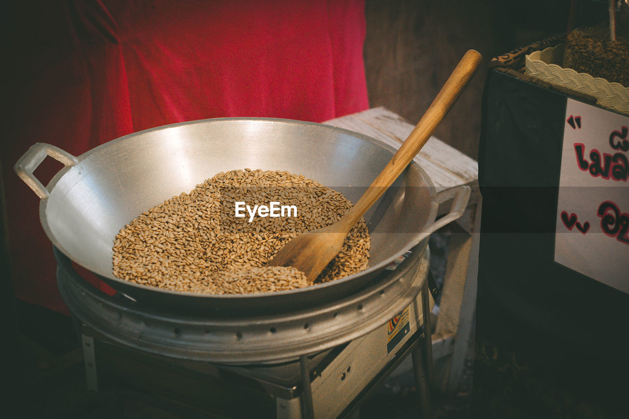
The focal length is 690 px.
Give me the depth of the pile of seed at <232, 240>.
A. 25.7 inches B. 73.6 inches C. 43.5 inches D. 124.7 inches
C
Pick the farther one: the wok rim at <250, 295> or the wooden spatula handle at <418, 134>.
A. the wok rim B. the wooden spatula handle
B
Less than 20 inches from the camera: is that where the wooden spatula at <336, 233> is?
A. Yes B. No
B
